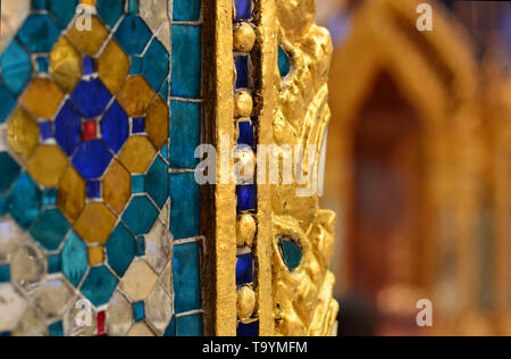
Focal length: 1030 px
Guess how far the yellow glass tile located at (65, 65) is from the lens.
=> 0.53m
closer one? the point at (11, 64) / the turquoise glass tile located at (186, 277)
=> the point at (11, 64)
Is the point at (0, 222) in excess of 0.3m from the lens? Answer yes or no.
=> yes
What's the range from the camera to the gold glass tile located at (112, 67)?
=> 0.56m
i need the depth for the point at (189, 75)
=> 0.59m
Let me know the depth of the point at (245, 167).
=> 0.61m
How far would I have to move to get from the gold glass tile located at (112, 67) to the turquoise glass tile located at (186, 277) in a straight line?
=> 0.13m
